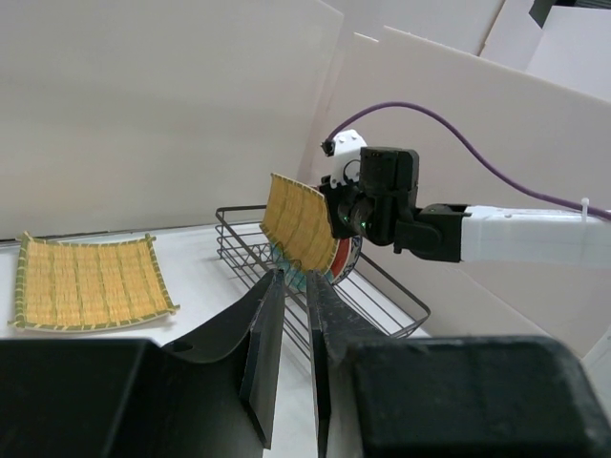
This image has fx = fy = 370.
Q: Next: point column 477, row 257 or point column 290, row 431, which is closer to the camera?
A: Point column 477, row 257 is nearer the lens.
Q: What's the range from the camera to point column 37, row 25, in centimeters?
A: 52.5 centimeters.
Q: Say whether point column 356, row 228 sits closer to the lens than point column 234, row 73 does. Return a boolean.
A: true
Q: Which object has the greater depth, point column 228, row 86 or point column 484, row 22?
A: point column 484, row 22
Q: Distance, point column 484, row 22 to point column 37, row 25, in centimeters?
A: I get 143.3 centimeters.
